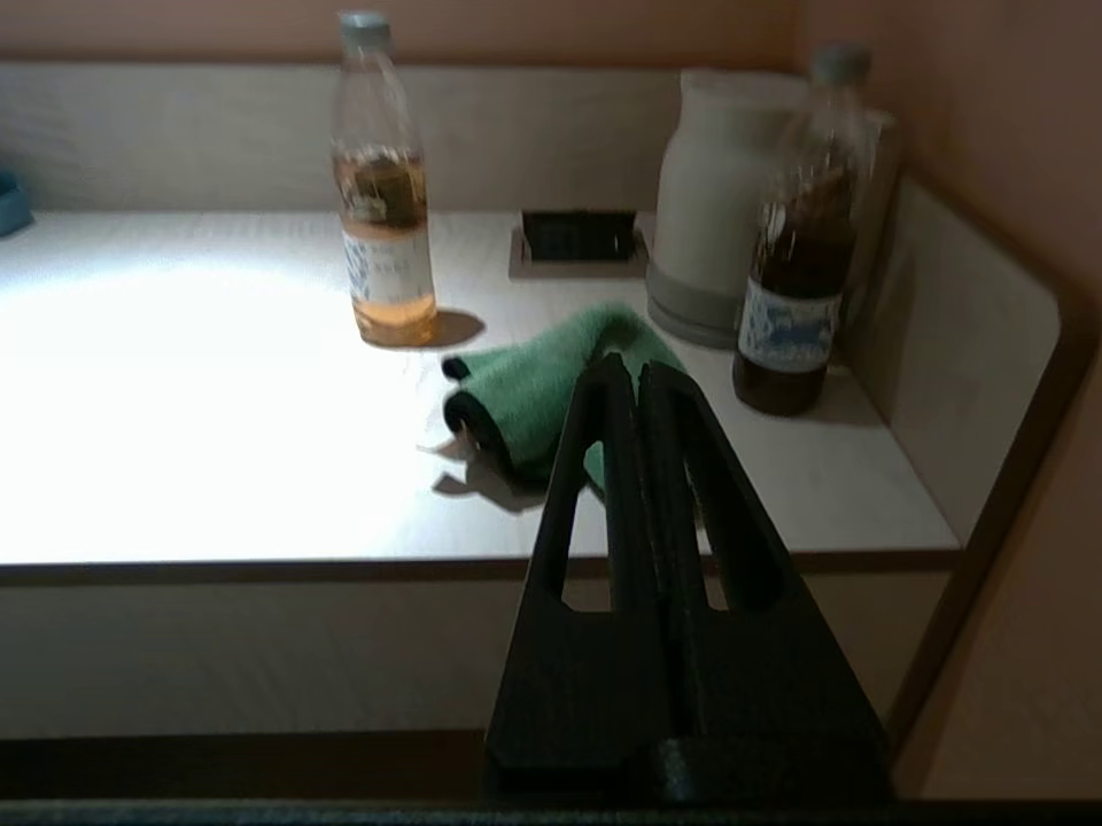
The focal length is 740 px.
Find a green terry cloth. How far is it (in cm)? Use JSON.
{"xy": [505, 405], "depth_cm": 42.0}
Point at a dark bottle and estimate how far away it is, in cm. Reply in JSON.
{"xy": [806, 216], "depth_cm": 43.9}
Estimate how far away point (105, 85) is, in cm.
73.3
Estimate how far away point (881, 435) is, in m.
0.498
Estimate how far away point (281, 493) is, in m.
0.445
